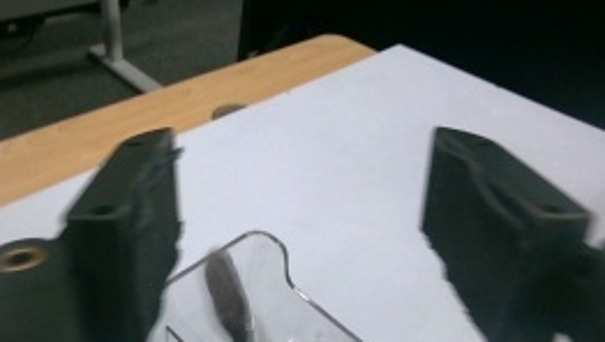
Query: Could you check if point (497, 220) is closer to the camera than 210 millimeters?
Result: Yes.
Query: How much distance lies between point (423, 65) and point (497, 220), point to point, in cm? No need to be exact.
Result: 52 centimeters.
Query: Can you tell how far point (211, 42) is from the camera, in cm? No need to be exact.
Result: 213 centimeters.
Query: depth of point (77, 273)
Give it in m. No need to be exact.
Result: 0.07 meters.
